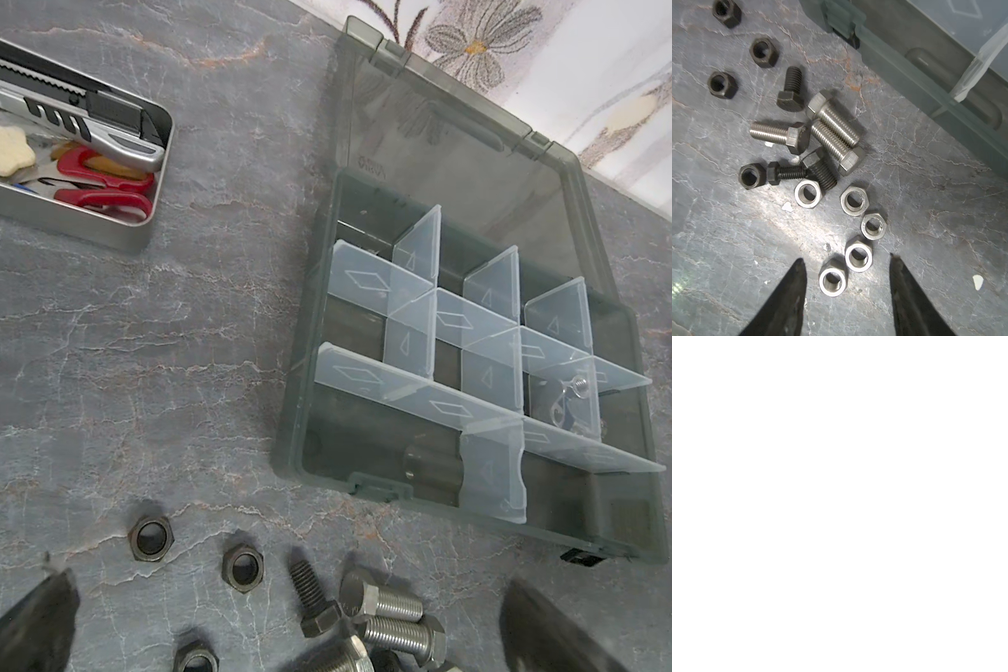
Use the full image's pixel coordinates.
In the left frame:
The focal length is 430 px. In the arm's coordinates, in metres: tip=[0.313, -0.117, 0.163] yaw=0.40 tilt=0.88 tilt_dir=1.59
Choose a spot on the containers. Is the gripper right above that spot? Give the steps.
Containers: pixel (363, 314)
Going straight down, the gripper lands at: (171, 547)
Error right in the image ≈ 0.128 m
Error up in the image ≈ 0.144 m
Image right, in the arm's axes = (cos(yaw), sin(yaw)) = (cos(0.40), sin(0.40)) = (0.921, 0.389)
Image up, in the arm's axes = (-sin(yaw), cos(yaw)) = (-0.389, 0.921)
Move = error right · image right + error up · image up = 0.128 · (0.921, 0.389) + 0.144 · (-0.389, 0.921) = (0.062, 0.182) m
New position = tip + move = (0.313, -0.117) + (0.062, 0.182) = (0.375, 0.065) m
Distance to move = √(0.062² + 0.182²) = 0.192 m
Lined up (within 0.02 m)? 0.192 ≥ 0.02, so no
